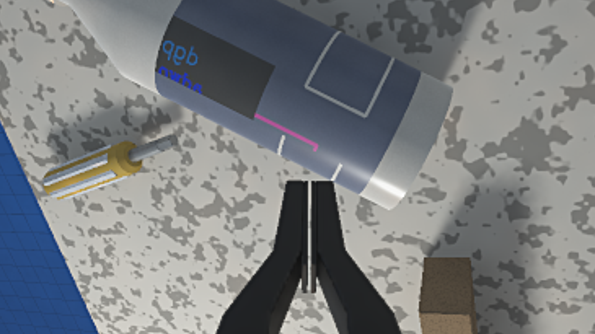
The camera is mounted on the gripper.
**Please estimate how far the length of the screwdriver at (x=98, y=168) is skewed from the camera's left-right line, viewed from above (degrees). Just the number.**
27

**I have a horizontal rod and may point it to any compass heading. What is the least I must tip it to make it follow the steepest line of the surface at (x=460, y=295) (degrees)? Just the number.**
90

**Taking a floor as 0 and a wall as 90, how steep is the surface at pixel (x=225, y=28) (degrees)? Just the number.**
42

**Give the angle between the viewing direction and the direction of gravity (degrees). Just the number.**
35

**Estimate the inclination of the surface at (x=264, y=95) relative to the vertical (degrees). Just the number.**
80

